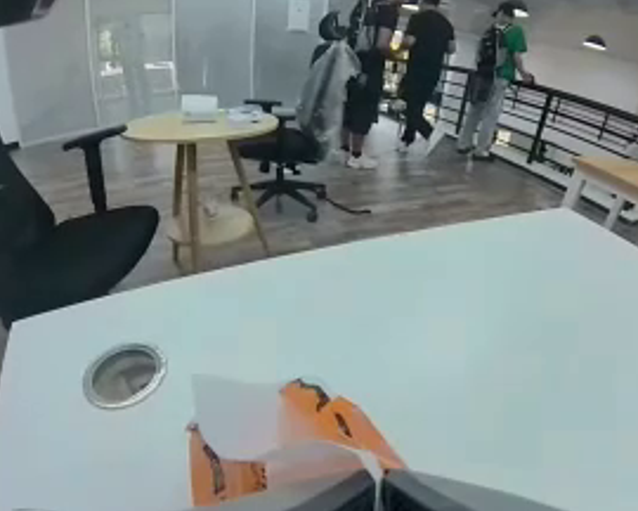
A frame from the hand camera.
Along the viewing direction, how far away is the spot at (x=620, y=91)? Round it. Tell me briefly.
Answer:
The estimated depth of the spot at (x=620, y=91) from the camera is 3.8 m.
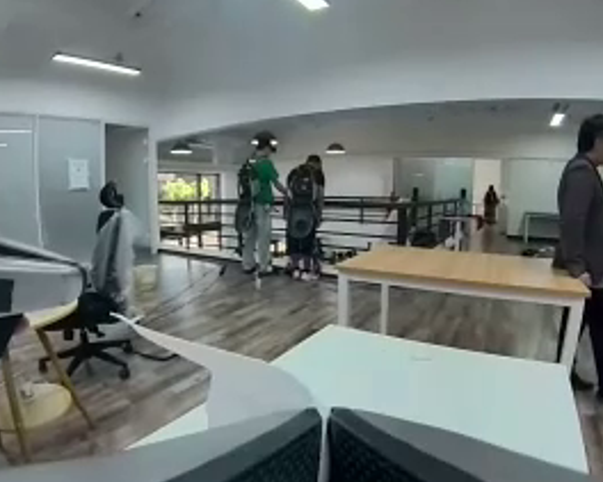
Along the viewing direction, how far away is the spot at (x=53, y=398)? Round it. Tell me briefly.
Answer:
The estimated depth of the spot at (x=53, y=398) from the camera is 1.2 m.
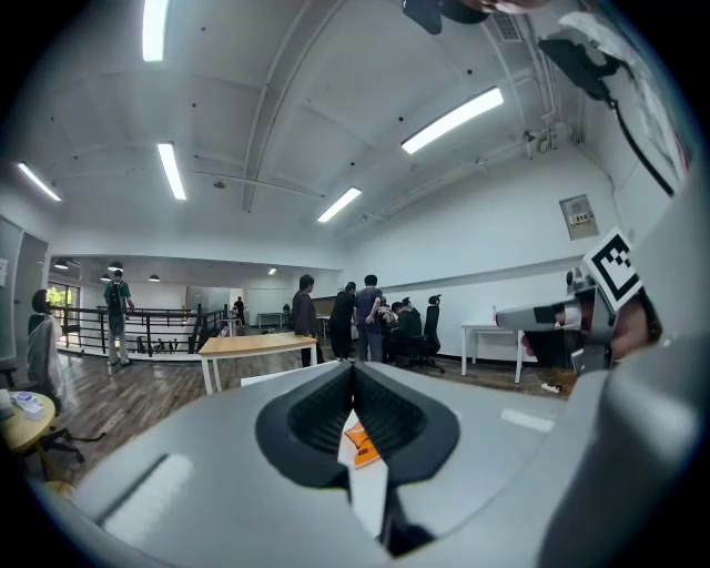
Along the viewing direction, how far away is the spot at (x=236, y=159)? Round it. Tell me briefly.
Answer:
The estimated depth of the spot at (x=236, y=159) from the camera is 1.9 m.
